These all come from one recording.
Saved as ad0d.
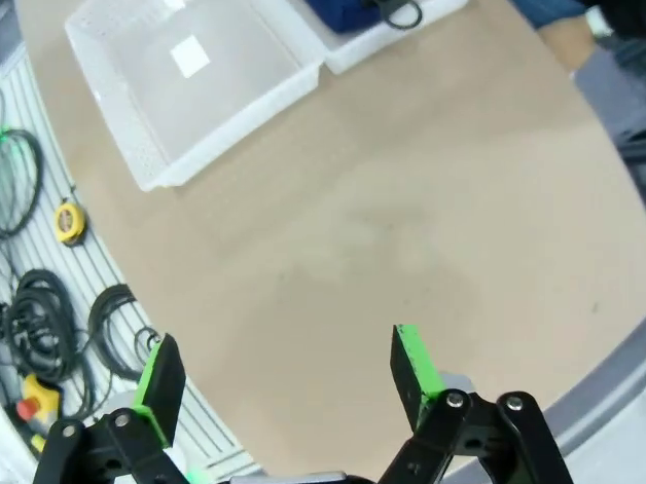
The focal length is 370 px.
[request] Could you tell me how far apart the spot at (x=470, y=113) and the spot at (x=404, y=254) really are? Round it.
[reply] approximately 6 inches
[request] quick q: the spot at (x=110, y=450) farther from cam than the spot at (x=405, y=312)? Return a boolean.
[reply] false
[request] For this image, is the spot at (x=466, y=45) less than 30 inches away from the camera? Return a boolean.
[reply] true
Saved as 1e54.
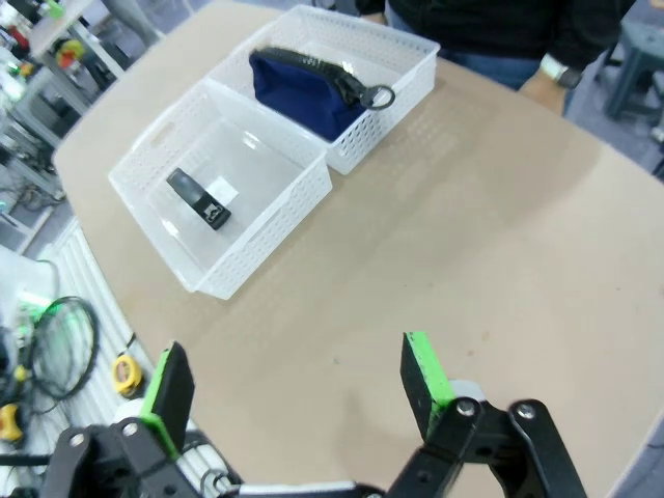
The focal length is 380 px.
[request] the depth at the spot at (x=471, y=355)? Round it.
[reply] approximately 14 inches
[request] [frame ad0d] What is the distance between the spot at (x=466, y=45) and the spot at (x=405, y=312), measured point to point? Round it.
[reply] approximately 12 inches
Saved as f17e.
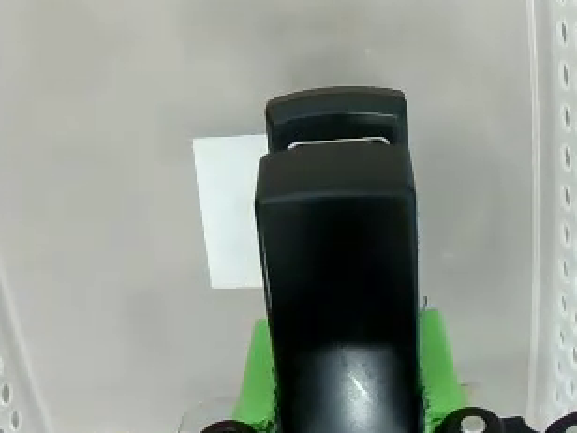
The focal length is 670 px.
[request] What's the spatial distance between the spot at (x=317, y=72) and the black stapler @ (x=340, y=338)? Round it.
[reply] approximately 4 inches
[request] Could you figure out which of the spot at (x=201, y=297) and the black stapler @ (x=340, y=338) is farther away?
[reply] the spot at (x=201, y=297)
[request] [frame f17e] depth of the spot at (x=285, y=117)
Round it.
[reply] approximately 6 inches
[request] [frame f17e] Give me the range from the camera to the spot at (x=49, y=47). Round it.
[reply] approximately 8 inches
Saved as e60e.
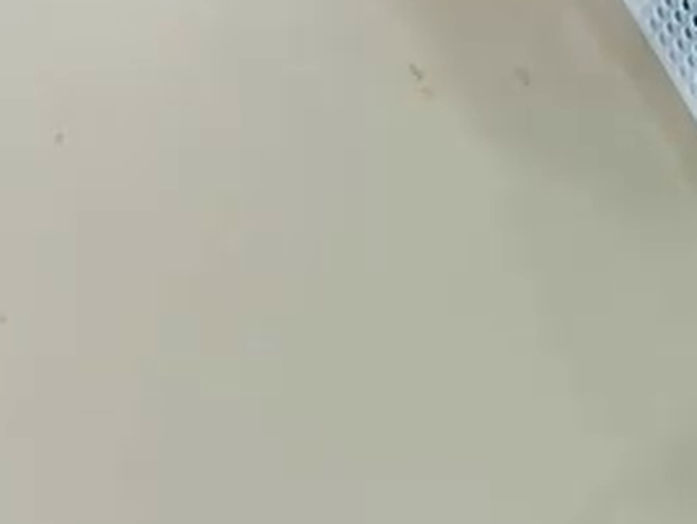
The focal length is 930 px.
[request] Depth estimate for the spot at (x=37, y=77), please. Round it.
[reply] approximately 18 inches
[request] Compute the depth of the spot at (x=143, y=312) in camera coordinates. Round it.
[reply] approximately 17 inches
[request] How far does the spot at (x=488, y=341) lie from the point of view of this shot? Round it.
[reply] approximately 18 inches
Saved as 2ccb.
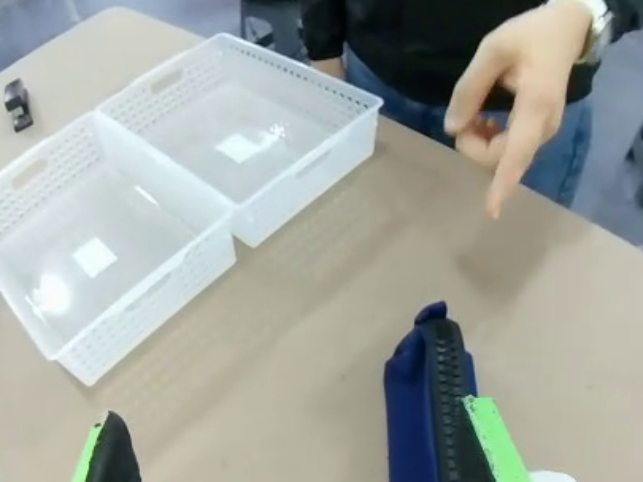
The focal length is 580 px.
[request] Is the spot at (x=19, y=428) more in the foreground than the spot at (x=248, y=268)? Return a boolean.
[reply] true
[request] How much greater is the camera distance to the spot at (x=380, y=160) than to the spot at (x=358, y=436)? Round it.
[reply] approximately 8 inches
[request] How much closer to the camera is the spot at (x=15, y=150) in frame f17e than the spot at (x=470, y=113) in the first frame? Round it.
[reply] 5 inches
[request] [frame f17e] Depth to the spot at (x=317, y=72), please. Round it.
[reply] approximately 8 inches
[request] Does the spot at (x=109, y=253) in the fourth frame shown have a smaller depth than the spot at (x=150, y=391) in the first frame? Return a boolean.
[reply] false
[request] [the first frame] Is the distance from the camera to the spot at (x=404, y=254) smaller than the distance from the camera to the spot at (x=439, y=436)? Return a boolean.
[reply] false
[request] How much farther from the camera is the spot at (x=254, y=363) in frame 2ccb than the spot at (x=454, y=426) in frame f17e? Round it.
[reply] 16 inches
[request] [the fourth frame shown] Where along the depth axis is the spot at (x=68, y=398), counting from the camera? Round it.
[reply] approximately 16 inches
